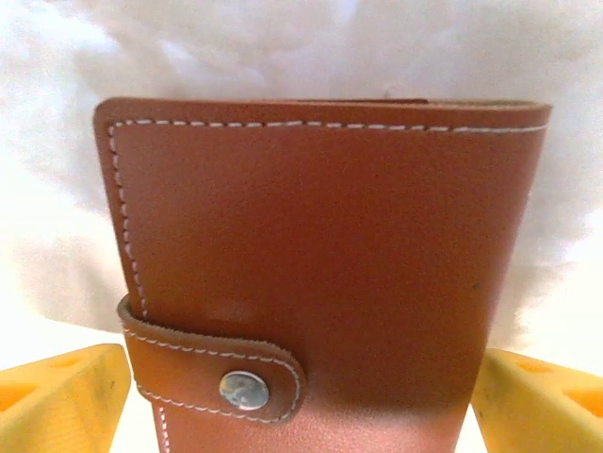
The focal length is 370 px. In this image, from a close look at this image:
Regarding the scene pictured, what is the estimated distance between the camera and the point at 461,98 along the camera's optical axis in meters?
0.072

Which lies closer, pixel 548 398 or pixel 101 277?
pixel 548 398

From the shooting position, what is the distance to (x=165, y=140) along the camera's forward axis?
2.32 inches

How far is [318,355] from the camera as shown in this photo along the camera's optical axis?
0.071 metres

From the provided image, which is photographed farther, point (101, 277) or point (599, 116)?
point (101, 277)

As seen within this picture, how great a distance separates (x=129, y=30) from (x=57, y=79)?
1.9 centimetres

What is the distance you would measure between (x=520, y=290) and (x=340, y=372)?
0.164 ft

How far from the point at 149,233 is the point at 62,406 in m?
0.037

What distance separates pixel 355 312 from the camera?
6.7cm

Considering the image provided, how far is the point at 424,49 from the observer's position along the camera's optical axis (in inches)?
2.69

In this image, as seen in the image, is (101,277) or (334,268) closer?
(334,268)

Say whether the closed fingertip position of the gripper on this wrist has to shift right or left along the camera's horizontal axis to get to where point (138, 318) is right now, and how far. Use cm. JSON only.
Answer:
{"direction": "left", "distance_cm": 3.2}

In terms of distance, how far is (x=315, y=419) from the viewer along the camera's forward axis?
0.079 meters

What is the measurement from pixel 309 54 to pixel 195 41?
0.022 m

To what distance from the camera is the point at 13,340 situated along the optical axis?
10.7 centimetres

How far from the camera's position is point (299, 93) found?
2.90 inches

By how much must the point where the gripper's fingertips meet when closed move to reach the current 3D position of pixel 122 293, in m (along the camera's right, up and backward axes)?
(-0.047, 0.018, -0.004)

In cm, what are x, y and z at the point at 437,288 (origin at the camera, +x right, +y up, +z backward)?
(2.5, -1.0, -6.4)

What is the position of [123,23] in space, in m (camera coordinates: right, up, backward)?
(-0.033, 0.039, -0.070)

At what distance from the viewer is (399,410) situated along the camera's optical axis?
0.076 meters

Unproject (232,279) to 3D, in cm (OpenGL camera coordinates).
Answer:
(-1.1, -0.9, -6.7)

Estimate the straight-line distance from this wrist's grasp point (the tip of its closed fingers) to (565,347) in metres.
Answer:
0.070
